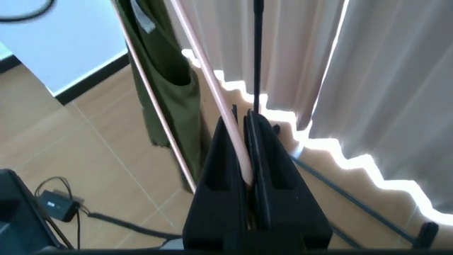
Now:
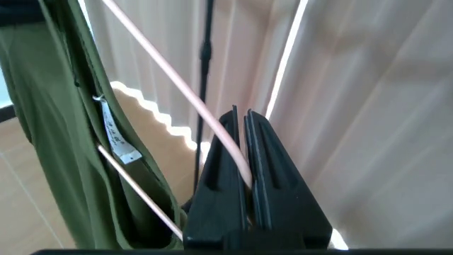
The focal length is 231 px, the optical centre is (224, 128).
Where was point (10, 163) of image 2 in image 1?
[95, 127]
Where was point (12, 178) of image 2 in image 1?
[98, 139]
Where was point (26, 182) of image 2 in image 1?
[109, 142]
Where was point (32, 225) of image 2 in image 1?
[120, 177]
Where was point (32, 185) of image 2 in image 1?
[114, 145]
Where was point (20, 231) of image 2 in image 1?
[113, 181]
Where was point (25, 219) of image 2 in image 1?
[114, 172]
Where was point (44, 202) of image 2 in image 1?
[125, 158]
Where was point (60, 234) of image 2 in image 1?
[142, 184]
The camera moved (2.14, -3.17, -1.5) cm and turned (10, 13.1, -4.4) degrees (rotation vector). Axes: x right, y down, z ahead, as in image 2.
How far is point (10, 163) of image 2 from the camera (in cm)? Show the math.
Match in image 1: (95, 127)
Lens distortion: small
Without the rotation = (95, 127) rotated by (-10, -13.1, 4.4) degrees = (11, 157)
Disparity in y = 157 - 163 = -6 px, too small to triangulate
Estimated depth ≈ 119.4 cm
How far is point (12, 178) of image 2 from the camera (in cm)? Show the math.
Match in image 1: (98, 139)
Lens distortion: small
Without the rotation = (98, 139) rotated by (-10, -13.1, 4.4) degrees = (12, 172)
Disparity in y = 172 - 178 = -6 px, too small to triangulate
Estimated depth ≈ 113.9 cm
